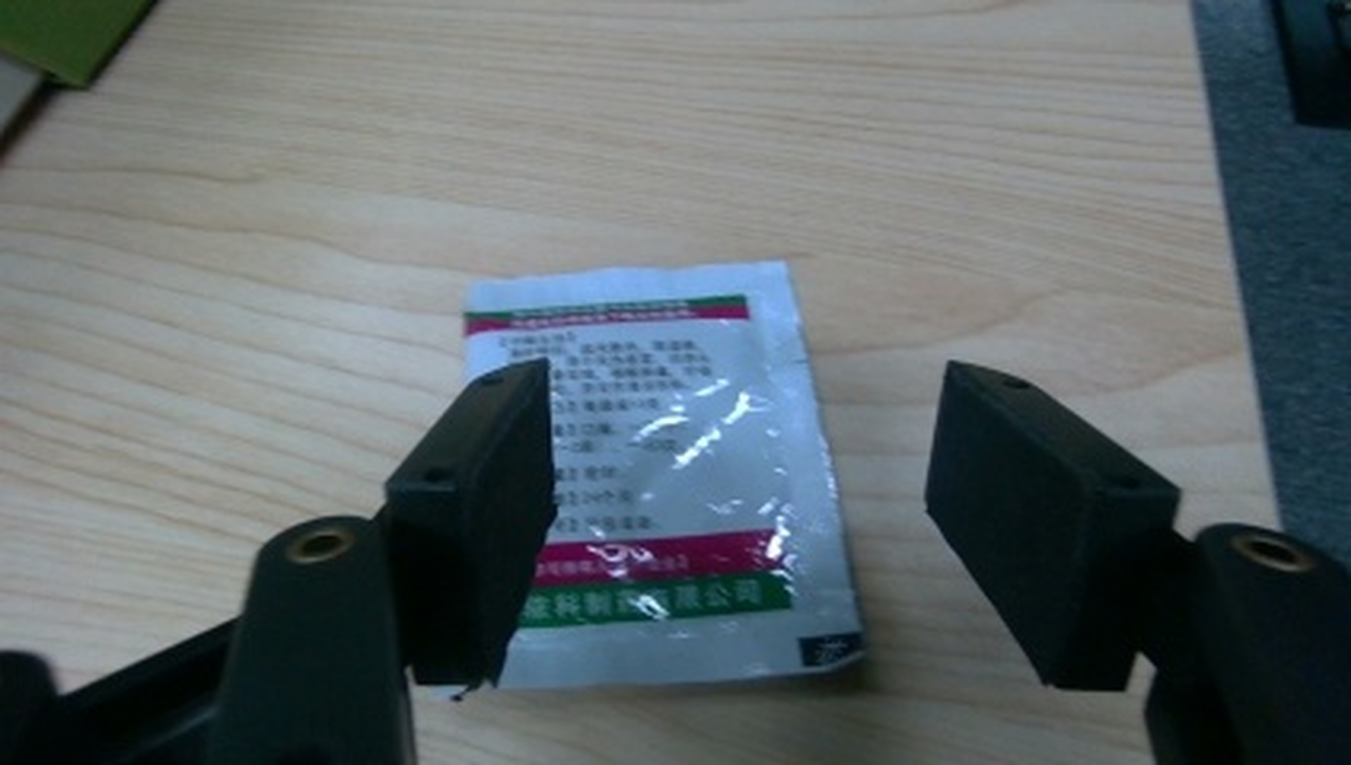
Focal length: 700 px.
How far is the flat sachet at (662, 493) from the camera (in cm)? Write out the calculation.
Physical size ≈ 8.3 cm
Endpoints: (640, 268), (682, 684)
Apparent size = √((682 - 640)² + (684 - 268)²) = 418 px
Depth = focal length · physical size / apparent size = 700 · 8.3 / 418 = 13.9 cm
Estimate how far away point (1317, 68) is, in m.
1.001
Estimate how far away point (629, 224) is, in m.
0.160
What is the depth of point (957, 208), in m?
0.156
